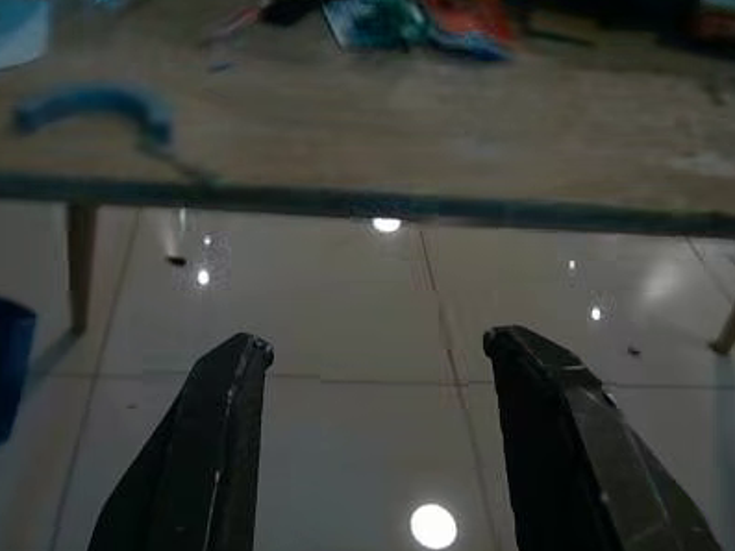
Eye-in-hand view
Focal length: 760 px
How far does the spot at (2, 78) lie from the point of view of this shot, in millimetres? Maybe 365 millimetres.
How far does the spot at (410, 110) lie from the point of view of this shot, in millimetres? Maybe 369 millimetres.
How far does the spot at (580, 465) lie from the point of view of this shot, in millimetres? Maybe 78 millimetres.
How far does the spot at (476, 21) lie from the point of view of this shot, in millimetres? Maybe 457 millimetres.
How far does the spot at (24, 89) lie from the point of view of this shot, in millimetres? Maybe 359 millimetres.
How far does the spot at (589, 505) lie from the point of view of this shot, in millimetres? Maybe 75 millimetres.
